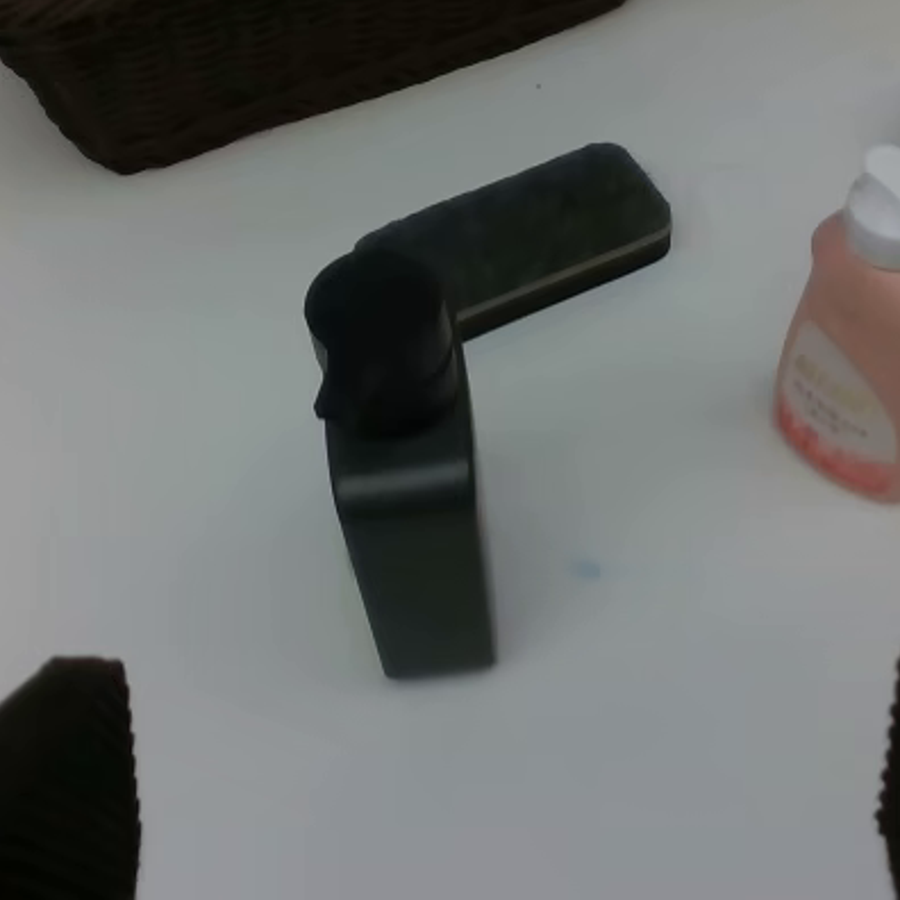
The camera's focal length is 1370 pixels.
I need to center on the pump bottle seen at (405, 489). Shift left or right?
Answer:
left
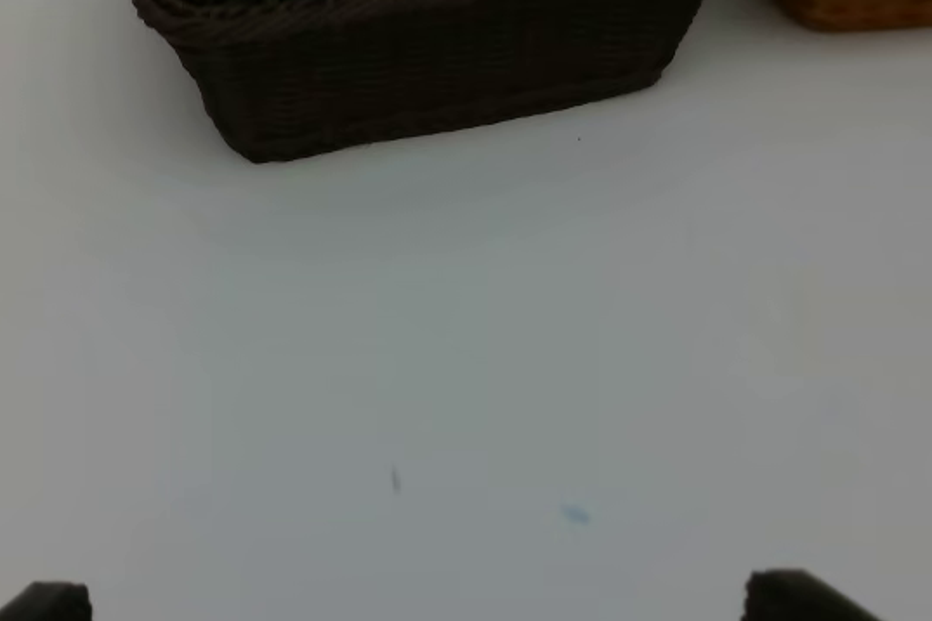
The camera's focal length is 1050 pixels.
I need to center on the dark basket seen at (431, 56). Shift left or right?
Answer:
right
